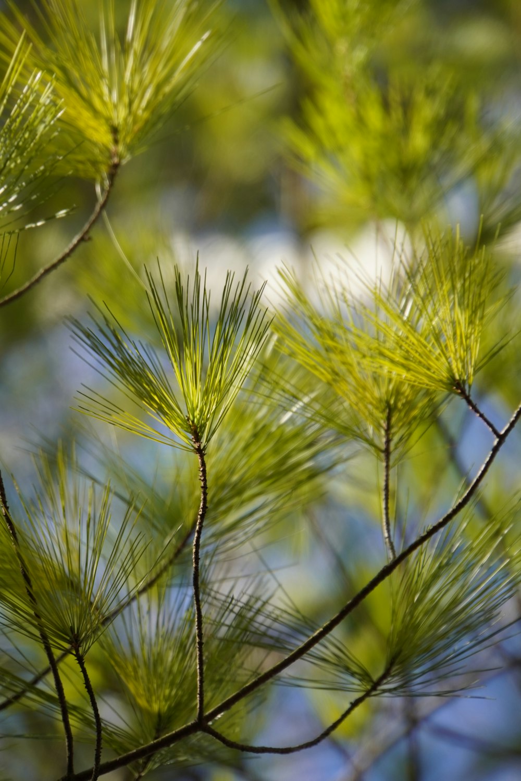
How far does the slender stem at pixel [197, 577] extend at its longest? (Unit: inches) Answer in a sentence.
A ruler laid along the slender stem at pixel [197, 577] would read about 5.9 inches.

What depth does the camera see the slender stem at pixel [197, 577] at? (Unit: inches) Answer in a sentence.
Relative to the camera, the slender stem at pixel [197, 577] sits at a depth of 23.6 inches.

